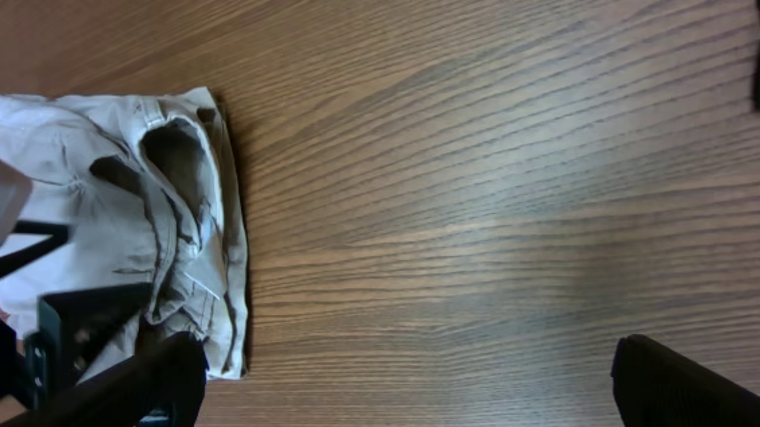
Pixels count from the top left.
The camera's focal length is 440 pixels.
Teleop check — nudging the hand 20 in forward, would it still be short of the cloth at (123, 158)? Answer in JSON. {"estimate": false}
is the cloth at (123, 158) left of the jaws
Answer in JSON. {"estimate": true}
